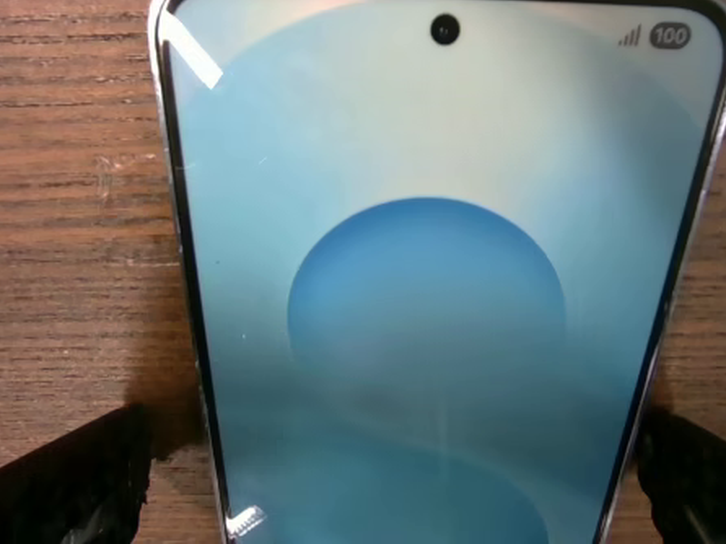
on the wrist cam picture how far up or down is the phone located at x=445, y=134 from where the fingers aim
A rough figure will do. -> Looks like 2 in up.
